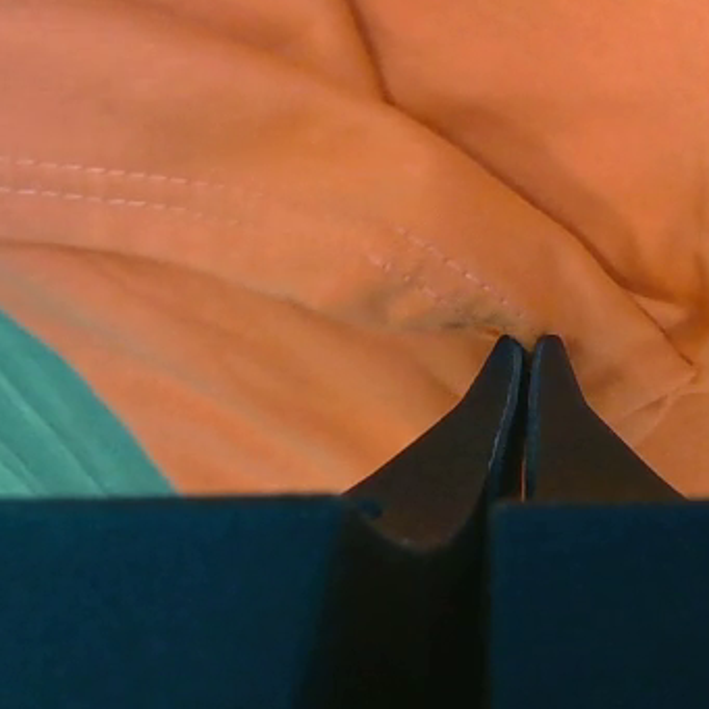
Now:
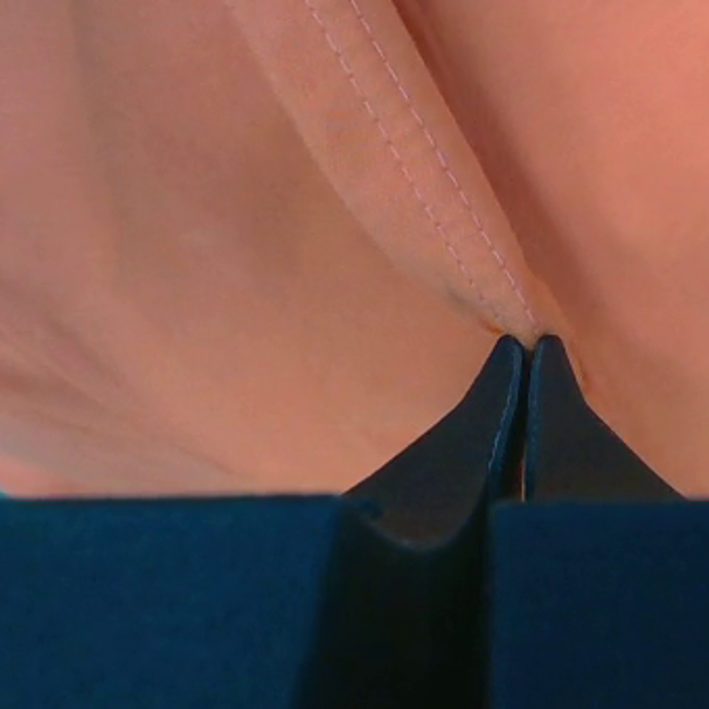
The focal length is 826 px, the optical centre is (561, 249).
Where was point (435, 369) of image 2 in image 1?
[646, 311]
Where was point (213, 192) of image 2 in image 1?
[419, 93]
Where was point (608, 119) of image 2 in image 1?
out of view
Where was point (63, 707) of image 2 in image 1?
on the gripper
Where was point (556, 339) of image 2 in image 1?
on the gripper
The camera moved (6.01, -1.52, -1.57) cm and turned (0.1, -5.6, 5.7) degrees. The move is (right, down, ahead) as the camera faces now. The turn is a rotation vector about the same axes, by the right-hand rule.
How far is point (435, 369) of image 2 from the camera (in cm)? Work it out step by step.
Same point in image 1: (646, 311)
Lens distortion: small
With the camera's turn undone = (646, 311) rotated by (-0.1, 5.6, -5.7) degrees = (735, 300)
Shift in x = 735 - 435 = 300 px
Pixels from centre = 735 - 561 = 174 px
Depth = (focal length · move right - pixels from centre · move ahead) / shift = (826 · 6.01 - 174 · (-1.57)) / 300 = (4964.26 - (-273.18)) / 300 = 5237.44 / 300 = 17.5 cm
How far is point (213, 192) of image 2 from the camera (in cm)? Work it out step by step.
Same point in image 1: (419, 93)
Lens distortion: small
With the camera's turn undone = (419, 93) rotated by (-0.1, 5.6, -5.7) degrees = (486, 107)
Shift in x = 486 - 213 = 273 px
Pixels from centre = 486 - 561 = -75 px
Depth = (focal length · move right - pixels from centre · move ahead) / shift = (826 · 6.01 - (-75) · (-1.57)) / 273 = (4964.26 - 117.75) / 273 = 4846.51 / 273 = 17.8 cm
